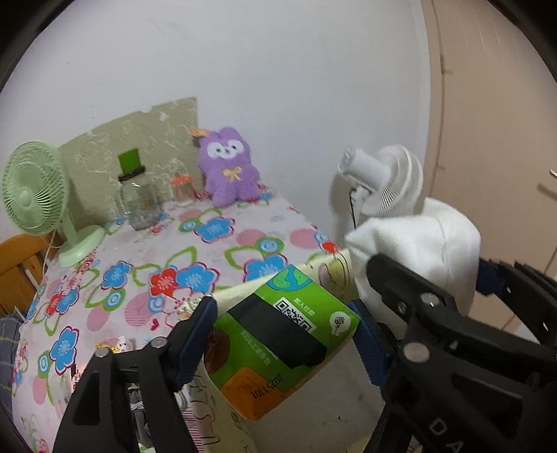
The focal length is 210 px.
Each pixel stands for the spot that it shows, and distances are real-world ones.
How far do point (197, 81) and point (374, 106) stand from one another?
0.645m

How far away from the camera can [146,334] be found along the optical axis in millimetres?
219

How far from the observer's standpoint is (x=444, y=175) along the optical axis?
78.8 centimetres

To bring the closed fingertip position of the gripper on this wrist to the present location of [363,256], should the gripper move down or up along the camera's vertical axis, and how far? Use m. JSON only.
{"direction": "up", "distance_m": 0.028}

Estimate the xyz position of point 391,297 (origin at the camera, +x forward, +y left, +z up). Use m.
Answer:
(0.079, -0.046, -0.022)

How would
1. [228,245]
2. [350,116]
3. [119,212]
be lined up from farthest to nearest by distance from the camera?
[350,116] > [119,212] > [228,245]

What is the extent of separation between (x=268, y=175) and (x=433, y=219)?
24.10 inches

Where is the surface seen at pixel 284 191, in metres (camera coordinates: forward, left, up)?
(0.715, -0.013, 0.179)

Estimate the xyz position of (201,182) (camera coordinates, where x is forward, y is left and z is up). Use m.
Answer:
(0.575, 0.230, 0.179)

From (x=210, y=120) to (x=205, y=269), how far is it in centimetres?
42.4

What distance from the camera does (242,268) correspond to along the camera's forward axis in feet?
1.047

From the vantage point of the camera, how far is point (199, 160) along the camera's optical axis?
485 mm

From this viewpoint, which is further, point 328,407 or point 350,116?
point 350,116

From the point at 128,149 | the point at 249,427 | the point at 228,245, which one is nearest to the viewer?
the point at 249,427

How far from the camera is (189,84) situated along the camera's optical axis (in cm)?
41.3

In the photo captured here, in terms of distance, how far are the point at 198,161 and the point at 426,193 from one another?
3.552 feet

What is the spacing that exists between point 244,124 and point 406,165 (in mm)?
493

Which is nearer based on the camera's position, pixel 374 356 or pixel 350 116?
pixel 374 356

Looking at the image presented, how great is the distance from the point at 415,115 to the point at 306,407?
1150 millimetres

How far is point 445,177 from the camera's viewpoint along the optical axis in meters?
0.790

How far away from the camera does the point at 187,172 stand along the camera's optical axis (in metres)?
0.544

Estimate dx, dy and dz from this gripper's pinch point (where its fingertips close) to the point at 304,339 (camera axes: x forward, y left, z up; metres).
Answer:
(-0.043, -0.011, -0.007)

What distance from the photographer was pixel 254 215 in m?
0.447

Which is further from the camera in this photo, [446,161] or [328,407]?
[446,161]

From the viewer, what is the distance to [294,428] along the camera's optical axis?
5.23 inches

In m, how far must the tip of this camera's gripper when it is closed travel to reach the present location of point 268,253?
0.216

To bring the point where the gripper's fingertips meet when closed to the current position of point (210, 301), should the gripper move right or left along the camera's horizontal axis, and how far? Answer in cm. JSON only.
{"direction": "left", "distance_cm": 3.6}
